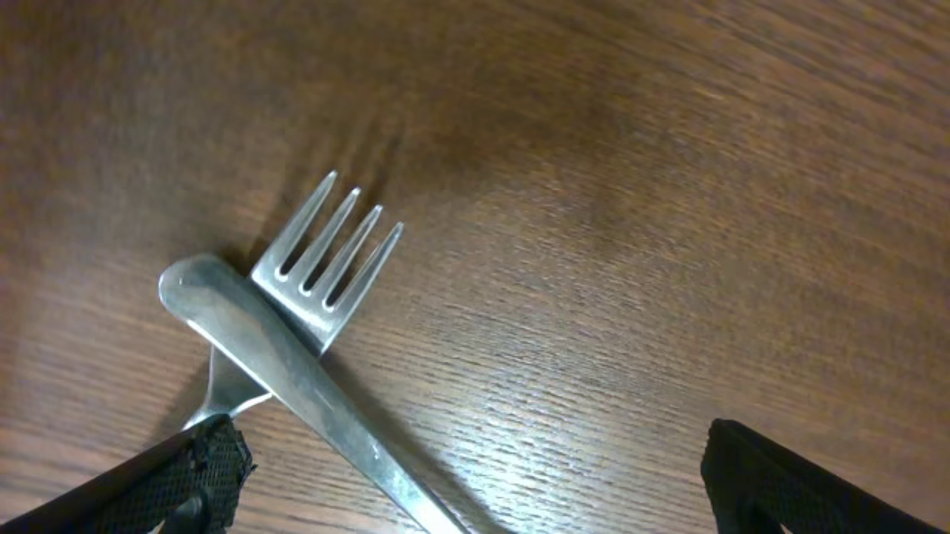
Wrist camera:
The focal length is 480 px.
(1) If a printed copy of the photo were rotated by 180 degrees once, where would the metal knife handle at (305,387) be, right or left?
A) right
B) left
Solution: A)
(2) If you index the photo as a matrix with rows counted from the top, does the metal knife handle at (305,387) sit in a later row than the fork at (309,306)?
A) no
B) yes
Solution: B)
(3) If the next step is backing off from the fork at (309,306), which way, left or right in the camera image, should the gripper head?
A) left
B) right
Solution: B)
